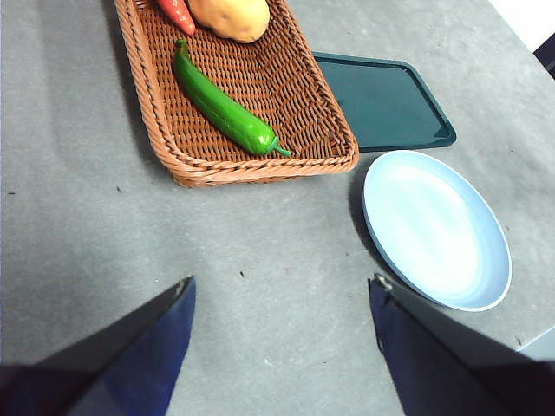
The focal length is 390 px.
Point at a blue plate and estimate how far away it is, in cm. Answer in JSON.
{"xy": [438, 227], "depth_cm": 47.3}
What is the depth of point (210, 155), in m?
0.368
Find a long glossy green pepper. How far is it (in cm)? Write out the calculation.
Position in the image: (224, 109)
Edge pixels: (174, 57), (269, 154)
Size in pixels = √((269 - 174)² + (154 - 57)²) = 136 px
Physical size ≈ 14.0 cm
Depth = focal length · physical size / size in pixels = 390 · 14.0 / 136 = 40.1 cm
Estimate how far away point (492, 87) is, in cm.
74.9
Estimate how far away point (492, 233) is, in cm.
49.4
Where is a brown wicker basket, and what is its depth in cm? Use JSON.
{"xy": [157, 104], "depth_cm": 30.6}
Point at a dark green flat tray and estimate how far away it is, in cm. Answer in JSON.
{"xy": [381, 103], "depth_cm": 55.5}
